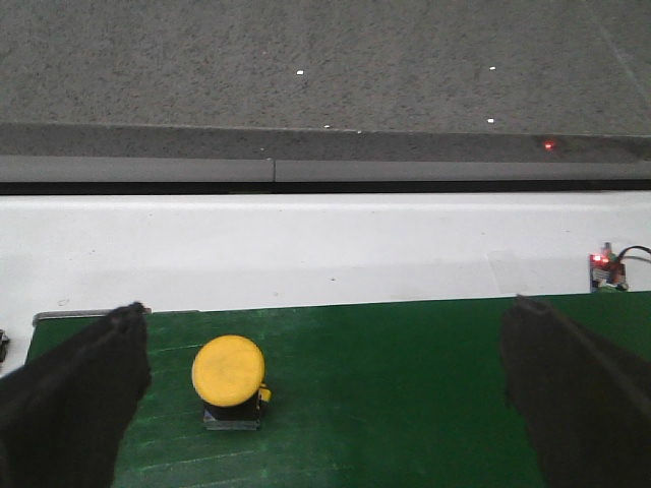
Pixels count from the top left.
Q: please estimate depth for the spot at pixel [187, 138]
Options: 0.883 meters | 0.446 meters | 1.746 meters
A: 0.446 meters
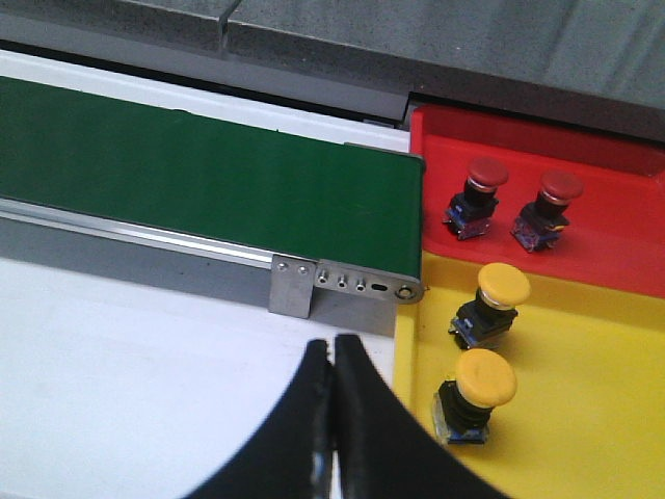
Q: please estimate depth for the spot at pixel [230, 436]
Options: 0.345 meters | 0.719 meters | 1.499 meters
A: 0.345 meters
